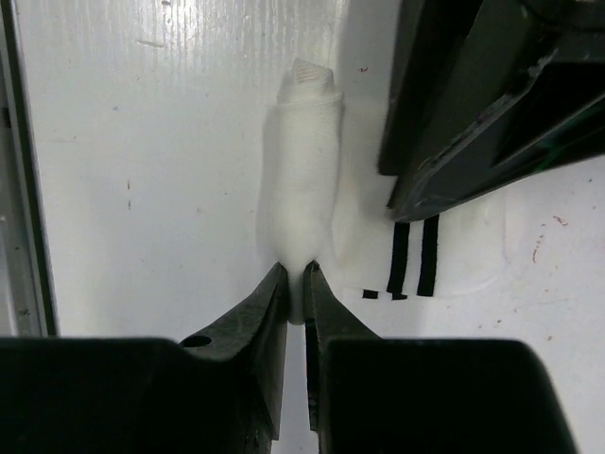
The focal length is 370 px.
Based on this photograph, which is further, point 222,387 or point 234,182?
point 234,182

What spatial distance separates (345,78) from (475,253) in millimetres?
97

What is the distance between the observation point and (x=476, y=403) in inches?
1.22

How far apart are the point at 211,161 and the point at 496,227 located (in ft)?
0.421

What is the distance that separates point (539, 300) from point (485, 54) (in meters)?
0.150

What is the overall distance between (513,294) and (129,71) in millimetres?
193

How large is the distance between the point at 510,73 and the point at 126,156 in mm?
132

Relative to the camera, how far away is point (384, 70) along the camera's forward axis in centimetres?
14.4

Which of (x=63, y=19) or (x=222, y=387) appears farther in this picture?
(x=63, y=19)

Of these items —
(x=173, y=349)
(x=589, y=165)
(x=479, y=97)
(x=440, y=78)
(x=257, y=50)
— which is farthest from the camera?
(x=589, y=165)

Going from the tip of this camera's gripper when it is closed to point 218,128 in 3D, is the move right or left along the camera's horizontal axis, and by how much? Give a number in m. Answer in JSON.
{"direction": "left", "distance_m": 0.030}

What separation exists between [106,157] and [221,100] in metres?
0.050

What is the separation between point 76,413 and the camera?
0.031 meters

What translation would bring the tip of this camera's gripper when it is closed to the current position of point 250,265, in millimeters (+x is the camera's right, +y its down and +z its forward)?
(-20, -1, 12)

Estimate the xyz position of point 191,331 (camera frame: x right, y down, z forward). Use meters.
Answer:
(-0.054, 0.048, 0.167)

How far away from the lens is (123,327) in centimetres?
16.4

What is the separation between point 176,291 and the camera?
0.161 m

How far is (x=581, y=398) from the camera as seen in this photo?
202 mm

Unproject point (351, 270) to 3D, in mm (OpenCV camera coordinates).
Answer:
(18, 21, 166)

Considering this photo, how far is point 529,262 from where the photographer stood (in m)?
0.175

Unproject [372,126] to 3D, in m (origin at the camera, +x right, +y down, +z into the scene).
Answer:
(0.025, -0.040, 0.149)

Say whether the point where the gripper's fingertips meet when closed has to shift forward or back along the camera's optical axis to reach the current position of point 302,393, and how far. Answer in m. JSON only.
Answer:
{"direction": "forward", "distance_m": 0.034}

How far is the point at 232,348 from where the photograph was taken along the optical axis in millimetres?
69

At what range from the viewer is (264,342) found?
7.6 cm

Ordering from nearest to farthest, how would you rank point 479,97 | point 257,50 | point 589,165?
point 479,97 < point 257,50 < point 589,165

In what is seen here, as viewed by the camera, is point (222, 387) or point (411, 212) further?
point (411, 212)

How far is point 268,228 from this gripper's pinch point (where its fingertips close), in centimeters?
2.2
